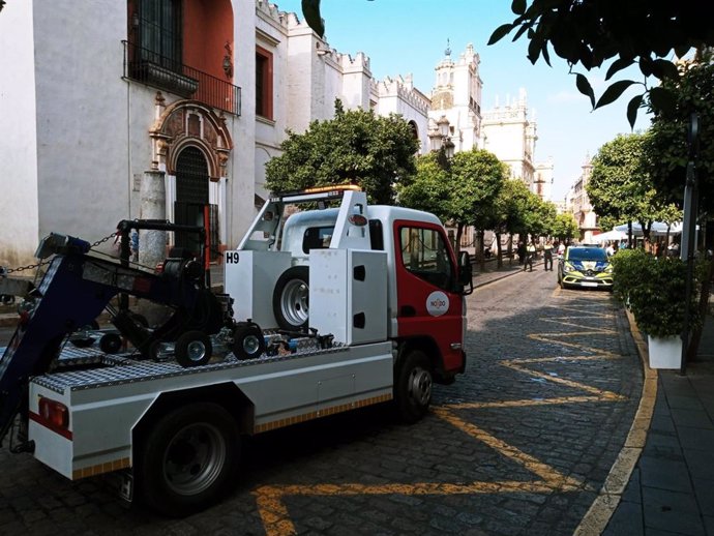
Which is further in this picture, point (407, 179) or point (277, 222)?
point (407, 179)

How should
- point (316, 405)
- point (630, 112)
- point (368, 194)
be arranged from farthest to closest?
1. point (368, 194)
2. point (316, 405)
3. point (630, 112)

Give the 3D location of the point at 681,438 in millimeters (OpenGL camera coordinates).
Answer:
(3059, -1605, -5430)

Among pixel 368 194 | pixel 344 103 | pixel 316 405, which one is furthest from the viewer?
pixel 344 103

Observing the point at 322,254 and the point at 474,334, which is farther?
the point at 474,334

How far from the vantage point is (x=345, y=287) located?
5.04m

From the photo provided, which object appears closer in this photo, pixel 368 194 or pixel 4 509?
pixel 4 509

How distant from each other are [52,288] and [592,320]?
13.2 meters

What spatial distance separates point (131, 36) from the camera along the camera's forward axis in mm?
16391

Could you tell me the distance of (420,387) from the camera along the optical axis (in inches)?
239

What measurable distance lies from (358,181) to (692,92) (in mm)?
9505

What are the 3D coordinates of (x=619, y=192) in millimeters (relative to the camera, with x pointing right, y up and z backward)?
(9404, 2689, -20641)

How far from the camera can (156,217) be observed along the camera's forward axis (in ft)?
35.2

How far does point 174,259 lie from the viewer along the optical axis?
4.52m

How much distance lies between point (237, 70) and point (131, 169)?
5.96 meters

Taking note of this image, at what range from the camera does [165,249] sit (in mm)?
9828

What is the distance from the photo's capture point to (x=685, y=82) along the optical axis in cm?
802

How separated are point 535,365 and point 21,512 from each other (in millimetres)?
7236

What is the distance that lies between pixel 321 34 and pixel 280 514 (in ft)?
10.2

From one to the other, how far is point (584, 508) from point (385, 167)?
1322 cm

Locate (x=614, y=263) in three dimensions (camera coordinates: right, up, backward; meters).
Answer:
(8.83, 0.16, -19.77)

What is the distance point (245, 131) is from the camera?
2028 cm

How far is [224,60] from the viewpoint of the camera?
19.4 meters
